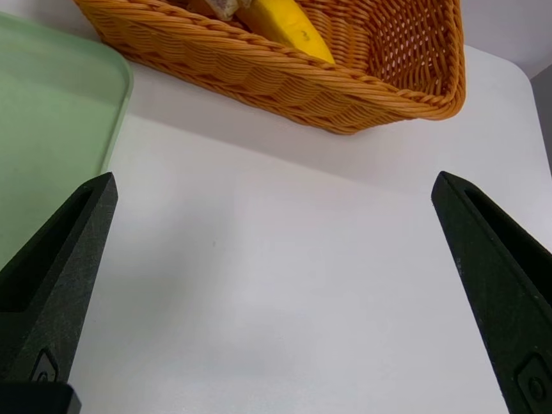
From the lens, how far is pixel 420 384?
0.292 meters

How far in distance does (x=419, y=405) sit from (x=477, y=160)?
231 mm

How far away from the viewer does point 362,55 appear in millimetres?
387

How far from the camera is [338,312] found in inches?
11.48

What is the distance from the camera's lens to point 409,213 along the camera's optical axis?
0.350 m

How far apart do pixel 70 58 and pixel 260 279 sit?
21.2cm

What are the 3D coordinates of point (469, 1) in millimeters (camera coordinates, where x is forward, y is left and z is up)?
(431, -192, 206)

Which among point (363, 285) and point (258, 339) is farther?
point (363, 285)

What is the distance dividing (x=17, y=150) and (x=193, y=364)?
0.176m

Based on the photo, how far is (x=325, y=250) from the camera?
308 millimetres

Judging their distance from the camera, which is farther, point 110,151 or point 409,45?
point 409,45

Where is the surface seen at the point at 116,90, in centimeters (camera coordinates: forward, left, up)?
(29.6, 11.8, 8.6)

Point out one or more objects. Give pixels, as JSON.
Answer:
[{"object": "orange basket", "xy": [273, 80]}]

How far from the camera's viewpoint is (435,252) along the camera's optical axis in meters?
0.343

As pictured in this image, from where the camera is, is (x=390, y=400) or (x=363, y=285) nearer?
(x=390, y=400)

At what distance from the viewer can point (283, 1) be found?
0.324 meters

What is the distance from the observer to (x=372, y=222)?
0.333 metres

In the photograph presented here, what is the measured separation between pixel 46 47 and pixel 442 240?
1.119 feet
